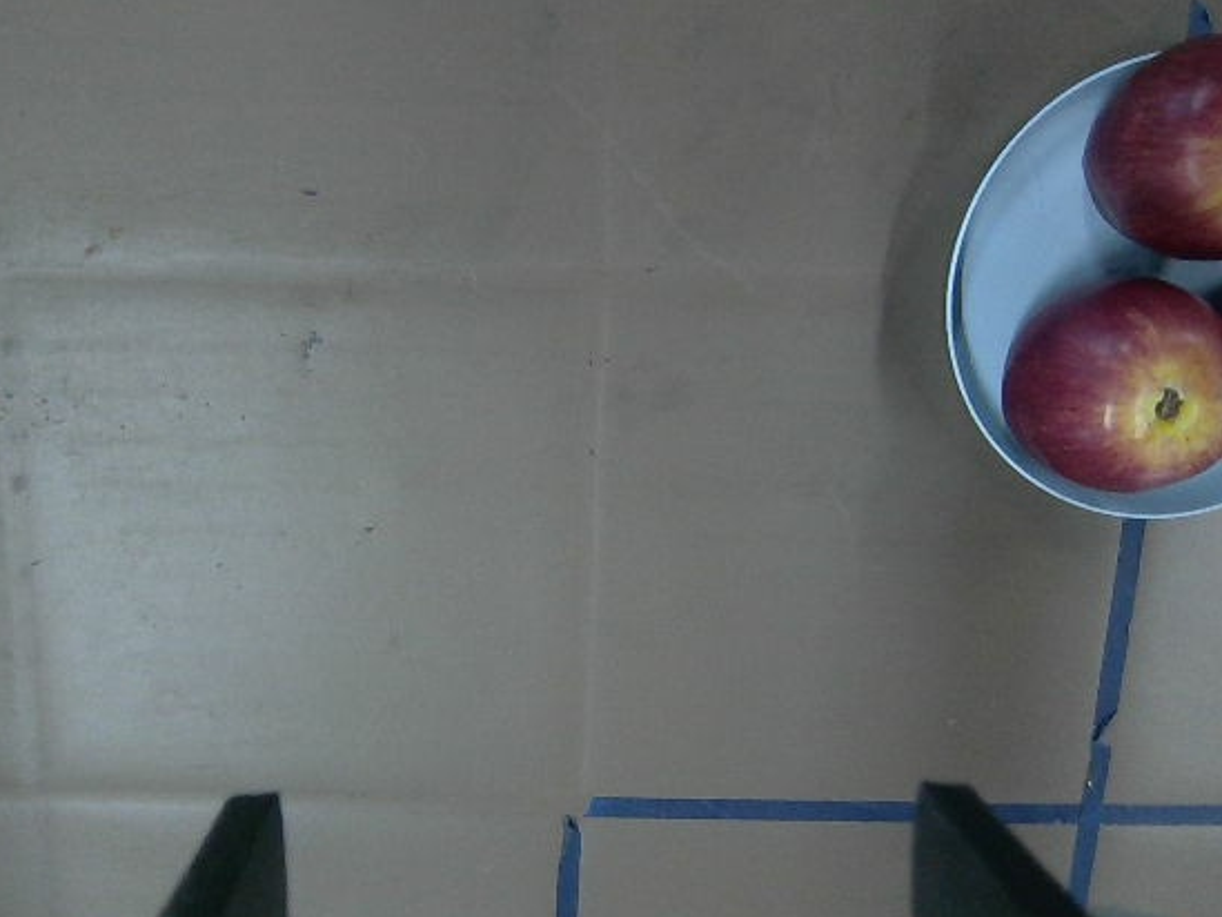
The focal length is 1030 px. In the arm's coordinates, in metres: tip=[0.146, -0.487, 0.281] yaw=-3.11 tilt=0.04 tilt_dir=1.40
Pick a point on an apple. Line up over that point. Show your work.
Apple: pixel (1114, 383)
Where the gripper would land: (553, 489)
Error right in the picture ≈ 0.197 m
Error up in the picture ≈ 0.048 m
Picture right, in the arm's axes = (cos(yaw), sin(yaw)) = (cos(-3.11), sin(-3.11)) = (-1.000, -0.032)
Picture up, in the arm's axes = (-sin(yaw), cos(yaw)) = (0.032, -1.000)
Move = error right * picture right + error up * picture up = 0.197 * (-1.000, -0.032) + 0.048 * (0.032, -1.000) = (-0.195, -0.054) m
Target = tip + move = (0.146, -0.487) + (-0.195, -0.054) = (-0.049, -0.541) m
Distance to move = sqrt((-0.195)^2 + (-0.054)^2) = 0.202 m
Lined up already (within 0.02 m)? 0.202 >= 0.02, so no
